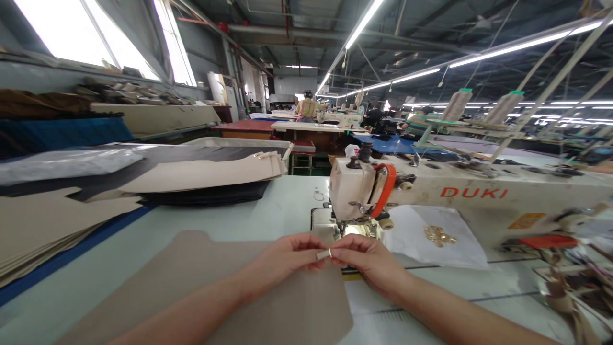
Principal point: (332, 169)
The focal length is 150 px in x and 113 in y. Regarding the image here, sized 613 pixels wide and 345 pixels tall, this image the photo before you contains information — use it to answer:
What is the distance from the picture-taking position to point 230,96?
5201 mm

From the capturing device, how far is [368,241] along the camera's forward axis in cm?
24.5

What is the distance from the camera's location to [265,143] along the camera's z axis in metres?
1.59

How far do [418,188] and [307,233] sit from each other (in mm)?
192

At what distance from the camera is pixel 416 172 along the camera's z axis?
0.21 m

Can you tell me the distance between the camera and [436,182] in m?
0.21

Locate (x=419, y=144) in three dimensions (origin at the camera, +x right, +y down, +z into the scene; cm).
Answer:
(80.5, -31.4, 143.3)

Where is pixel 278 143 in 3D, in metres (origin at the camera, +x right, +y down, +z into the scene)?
(-0.563, -0.359, 1.586)

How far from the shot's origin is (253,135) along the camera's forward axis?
1696 millimetres

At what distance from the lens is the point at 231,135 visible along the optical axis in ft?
5.43

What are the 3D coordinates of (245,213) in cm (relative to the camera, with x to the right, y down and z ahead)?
(-21.1, 13.8, 36.9)

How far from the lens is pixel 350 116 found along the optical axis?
200.7 centimetres

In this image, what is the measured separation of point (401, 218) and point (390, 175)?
11.64 inches

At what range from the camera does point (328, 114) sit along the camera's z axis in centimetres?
200.1
